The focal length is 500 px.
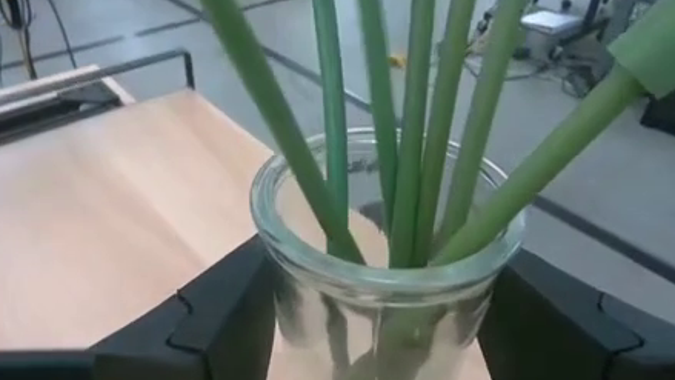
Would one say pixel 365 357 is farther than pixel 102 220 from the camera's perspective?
No

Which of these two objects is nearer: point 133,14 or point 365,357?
point 365,357

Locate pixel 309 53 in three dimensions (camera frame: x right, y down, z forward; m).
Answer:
(-0.161, -0.792, 2.845)

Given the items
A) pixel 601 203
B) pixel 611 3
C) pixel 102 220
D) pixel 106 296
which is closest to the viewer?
pixel 106 296

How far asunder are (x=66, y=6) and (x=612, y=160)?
3371 millimetres

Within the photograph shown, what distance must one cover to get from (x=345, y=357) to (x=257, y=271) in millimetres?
20

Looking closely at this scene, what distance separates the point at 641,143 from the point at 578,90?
483mm

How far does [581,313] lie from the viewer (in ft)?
0.231

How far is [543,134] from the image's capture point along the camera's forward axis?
2312 mm

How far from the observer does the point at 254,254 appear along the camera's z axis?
3.59 inches

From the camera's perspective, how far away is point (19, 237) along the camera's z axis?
0.875ft

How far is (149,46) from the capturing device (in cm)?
283.2

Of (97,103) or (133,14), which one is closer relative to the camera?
(97,103)

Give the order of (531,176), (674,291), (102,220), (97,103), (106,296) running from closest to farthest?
(531,176)
(106,296)
(102,220)
(97,103)
(674,291)

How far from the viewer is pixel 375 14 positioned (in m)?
0.081

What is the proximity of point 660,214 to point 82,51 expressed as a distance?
2.919 m

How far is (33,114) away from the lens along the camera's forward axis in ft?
1.959

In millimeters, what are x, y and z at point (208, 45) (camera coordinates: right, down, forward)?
(-764, -855, 2888)

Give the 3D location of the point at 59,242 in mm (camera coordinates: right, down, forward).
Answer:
(-150, 28, 265)

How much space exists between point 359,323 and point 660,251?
78.83 inches

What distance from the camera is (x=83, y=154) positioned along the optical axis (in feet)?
1.075

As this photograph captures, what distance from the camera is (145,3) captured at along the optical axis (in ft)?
11.010

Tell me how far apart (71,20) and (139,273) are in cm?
343.2
